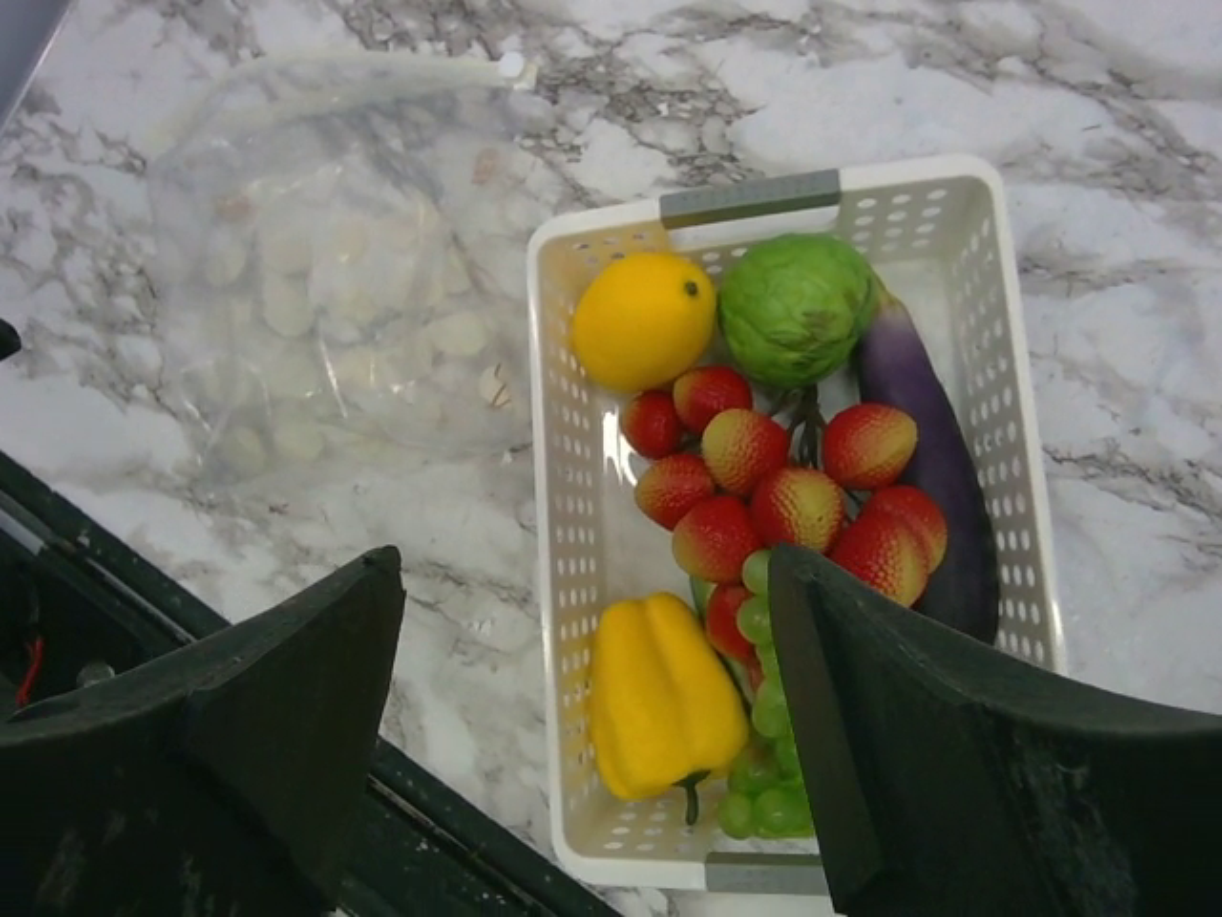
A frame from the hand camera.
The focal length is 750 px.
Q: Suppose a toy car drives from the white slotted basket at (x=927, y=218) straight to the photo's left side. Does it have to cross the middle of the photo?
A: Yes
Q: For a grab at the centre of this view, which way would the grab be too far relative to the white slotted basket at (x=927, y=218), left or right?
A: Left
